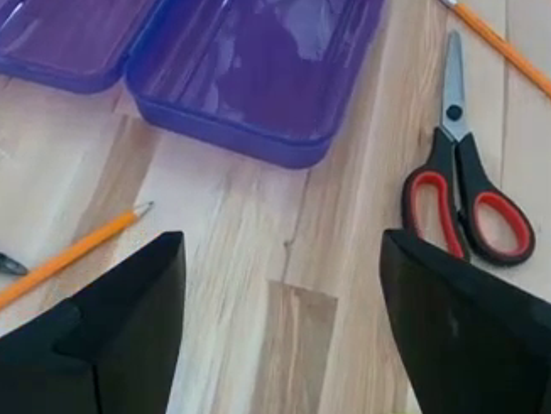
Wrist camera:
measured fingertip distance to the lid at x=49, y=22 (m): 0.356
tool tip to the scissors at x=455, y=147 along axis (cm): 24.0
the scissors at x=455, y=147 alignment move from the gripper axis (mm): right: 130 and down: 58
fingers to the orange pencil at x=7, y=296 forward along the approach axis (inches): 6.3
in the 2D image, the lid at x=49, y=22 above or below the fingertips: above
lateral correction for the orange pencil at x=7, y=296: left
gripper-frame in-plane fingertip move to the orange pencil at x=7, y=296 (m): left: 0.138 and down: 0.118
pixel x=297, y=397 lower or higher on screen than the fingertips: lower
